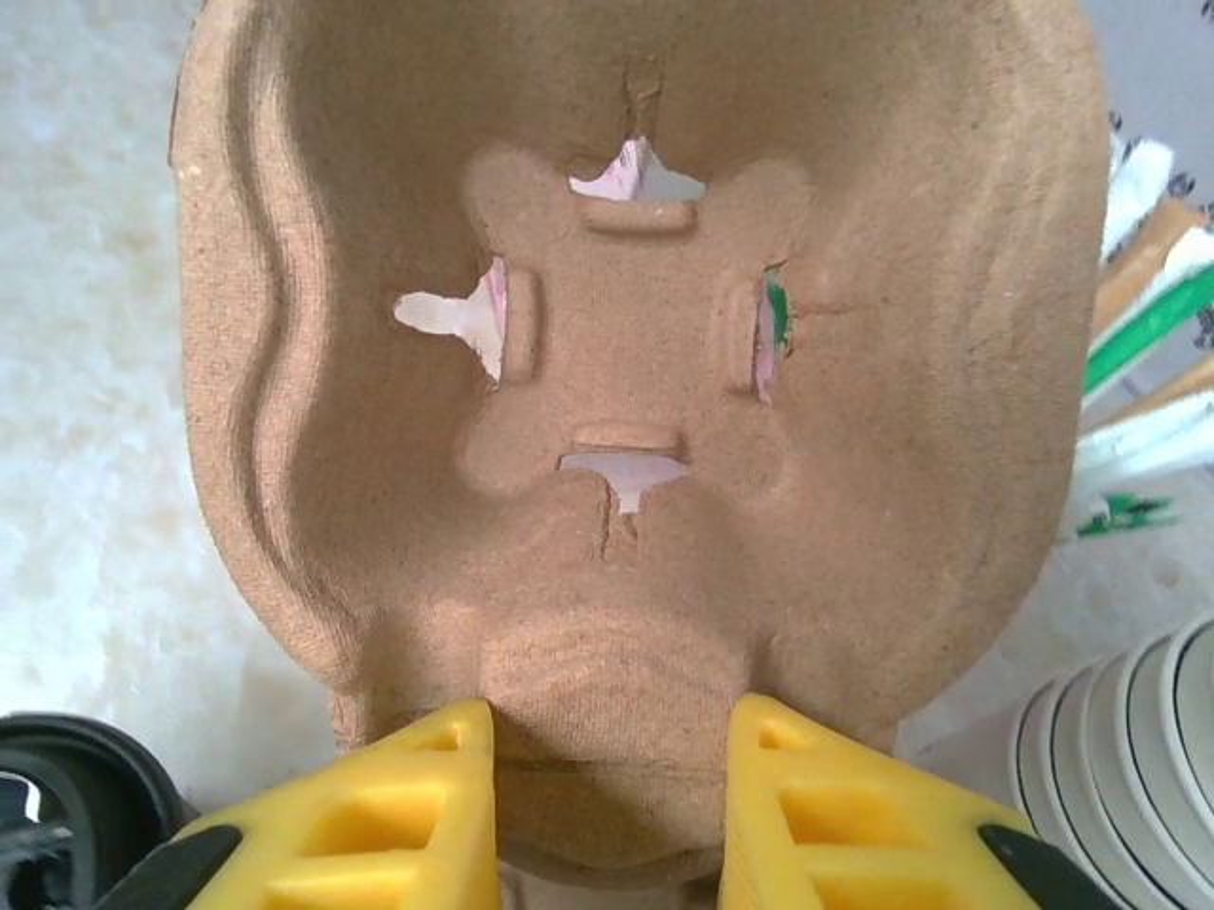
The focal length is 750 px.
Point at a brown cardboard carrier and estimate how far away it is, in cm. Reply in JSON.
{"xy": [626, 361], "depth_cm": 12.4}
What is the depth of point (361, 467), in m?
0.10
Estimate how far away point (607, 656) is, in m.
0.09
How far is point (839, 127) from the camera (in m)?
0.10
